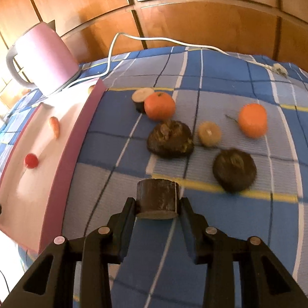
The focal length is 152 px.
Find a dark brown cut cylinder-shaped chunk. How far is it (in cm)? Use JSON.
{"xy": [157, 198], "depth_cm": 10.3}
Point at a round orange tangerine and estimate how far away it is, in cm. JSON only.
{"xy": [160, 105], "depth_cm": 17.0}
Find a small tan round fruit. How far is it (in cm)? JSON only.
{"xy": [209, 134], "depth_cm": 14.4}
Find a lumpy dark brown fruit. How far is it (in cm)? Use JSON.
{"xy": [171, 139], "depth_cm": 14.6}
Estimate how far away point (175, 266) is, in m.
0.101
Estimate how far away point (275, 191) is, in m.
0.116
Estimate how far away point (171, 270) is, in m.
0.100
